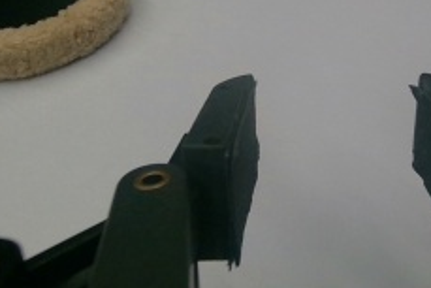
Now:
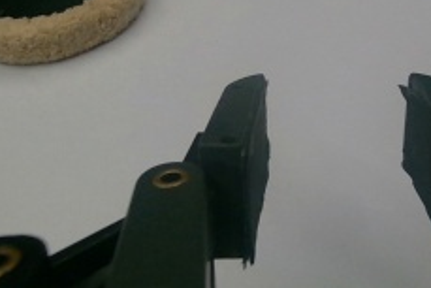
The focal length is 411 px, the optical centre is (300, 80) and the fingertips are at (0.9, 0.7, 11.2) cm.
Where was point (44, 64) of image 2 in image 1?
[11, 82]
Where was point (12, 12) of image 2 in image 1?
out of view
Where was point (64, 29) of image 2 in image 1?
[34, 43]
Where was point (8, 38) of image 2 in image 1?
out of view
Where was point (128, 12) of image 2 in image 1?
[109, 24]
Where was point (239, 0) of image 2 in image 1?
[233, 13]
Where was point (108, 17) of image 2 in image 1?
[84, 31]
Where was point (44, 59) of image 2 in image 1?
[10, 76]
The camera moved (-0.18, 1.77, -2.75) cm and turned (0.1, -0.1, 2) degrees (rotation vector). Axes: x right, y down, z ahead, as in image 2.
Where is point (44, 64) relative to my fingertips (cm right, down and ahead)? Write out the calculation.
In image 1: (11, 82)
Lens distortion: small
Without the rotation = (11, 82) rotated by (-0.1, 0.1, -2) degrees = (12, 93)
Shift in x = 12 − 44 = -32 px
Pixels from centre = 12 − 300 = -288 px
Depth = (focal length × move right − pixels from centre × move ahead) / shift = (411 × (-0.18) − (-288) × (-2.75)) / (-32) = (-73.98 − 792) / (-32) = -865.98 / (-32) = 27.1 cm
Right of the camera ≈ -17.1 cm
Down from the camera ≈ -1.0 cm
Offset = (right, down, depth) − fingertips = (-17.1, -1.0, 27.1) − (0.9, 0.7, 11.2) = (-18.0, -1.7, 15.9) cm
Between the fingers? no
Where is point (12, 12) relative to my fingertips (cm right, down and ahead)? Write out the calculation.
In image 1: out of view, so can't triangulate
Depth ≈ 27.0 cm
Right of the camera ≈ -19.2 cm
Down from the camera ≈ -4.5 cm
Offset = (right, down, depth) − fingertips = (-19.2, -4.5, 27.0) − (0.9, 0.7, 11.2) = (-20.1, -5.2, 15.8) cm
Between the fingers? no
